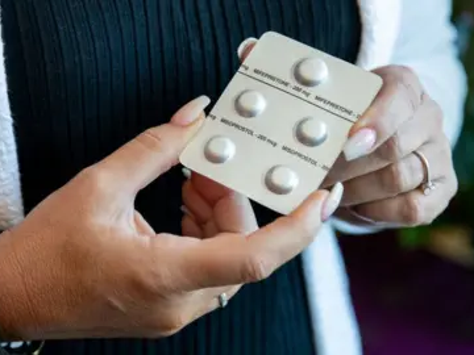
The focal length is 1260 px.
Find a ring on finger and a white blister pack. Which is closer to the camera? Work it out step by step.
Ring on finger: pixel (427, 174), depth ≈ 57.6 cm
White blister pack: pixel (281, 121), depth ≈ 50.9 cm
Compare the depths: 50.9 < 57.6
Closer: white blister pack
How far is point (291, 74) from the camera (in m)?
0.516
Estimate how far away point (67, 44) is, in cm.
53.5
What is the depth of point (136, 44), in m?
0.548
